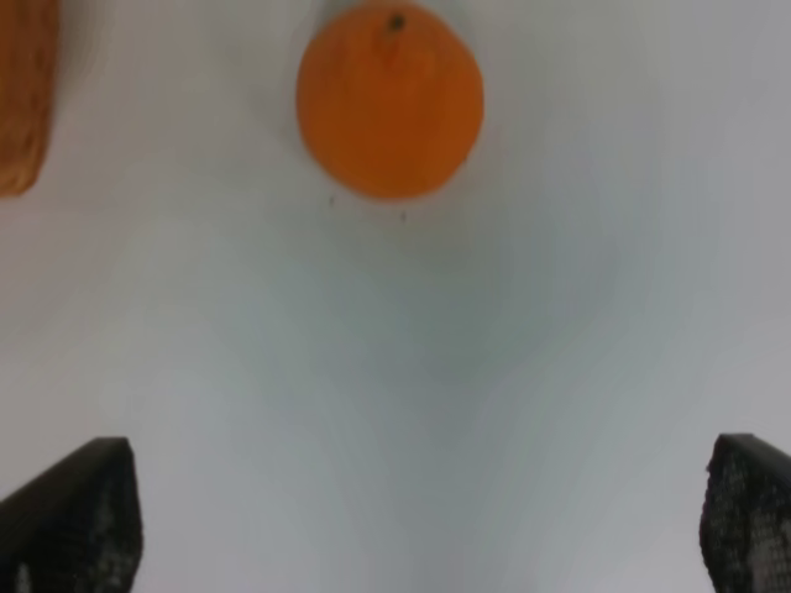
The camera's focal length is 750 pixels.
Depth-wise, along the approach, the orange at (388, 83) lies in front of the fingers by 21.5 cm.
In the tool frame, the up-or-down offset from the tool line to the orange at (388, 83) is 3.6 cm up.
